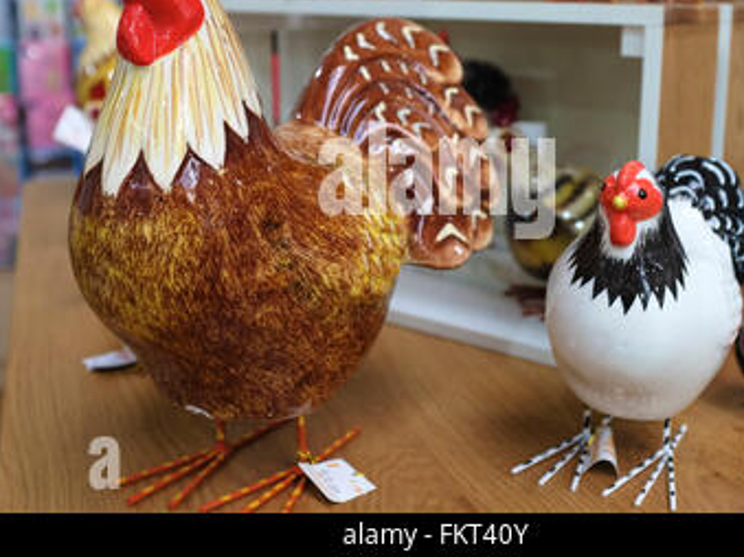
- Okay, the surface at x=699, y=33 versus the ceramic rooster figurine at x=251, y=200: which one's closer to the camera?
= ceramic rooster figurine at x=251, y=200
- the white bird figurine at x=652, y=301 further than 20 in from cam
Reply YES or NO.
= YES
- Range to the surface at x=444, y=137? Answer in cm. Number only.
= 79.0
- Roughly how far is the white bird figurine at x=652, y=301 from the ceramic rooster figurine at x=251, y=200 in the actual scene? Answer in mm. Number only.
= 212
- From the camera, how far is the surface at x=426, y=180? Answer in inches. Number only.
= 30.4
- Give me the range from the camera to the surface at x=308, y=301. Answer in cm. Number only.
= 68.4
